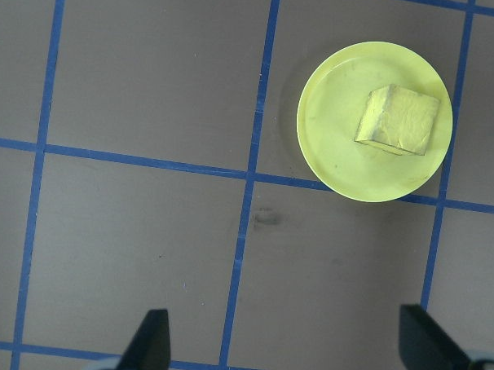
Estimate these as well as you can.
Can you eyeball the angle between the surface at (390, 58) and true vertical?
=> 60 degrees
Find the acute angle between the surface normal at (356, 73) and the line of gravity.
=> 0 degrees
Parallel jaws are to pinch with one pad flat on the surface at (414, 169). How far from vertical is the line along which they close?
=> 24 degrees
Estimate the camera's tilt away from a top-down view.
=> 5 degrees
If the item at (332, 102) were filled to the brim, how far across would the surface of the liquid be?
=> 7 in
